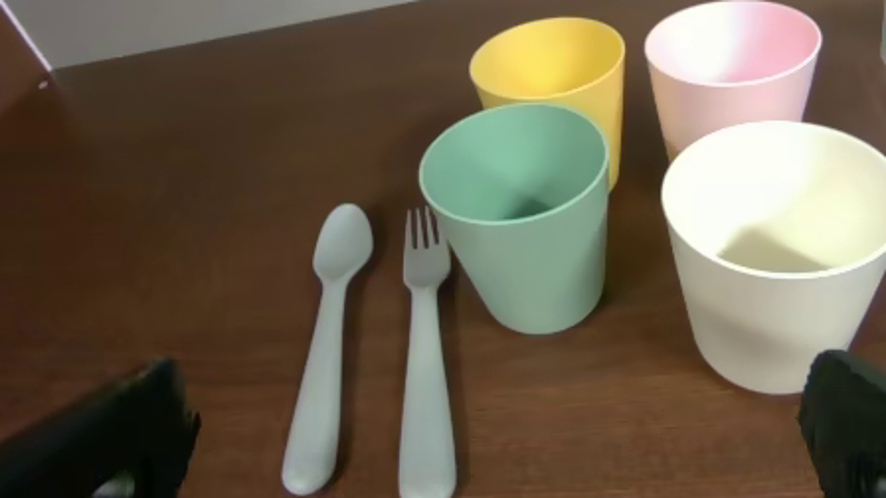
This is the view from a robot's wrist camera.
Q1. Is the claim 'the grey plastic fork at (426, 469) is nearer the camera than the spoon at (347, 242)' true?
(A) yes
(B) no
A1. A

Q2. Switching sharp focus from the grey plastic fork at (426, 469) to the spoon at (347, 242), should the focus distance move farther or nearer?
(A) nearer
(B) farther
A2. B

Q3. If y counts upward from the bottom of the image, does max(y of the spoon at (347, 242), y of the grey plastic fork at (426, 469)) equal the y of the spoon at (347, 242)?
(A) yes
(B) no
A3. A

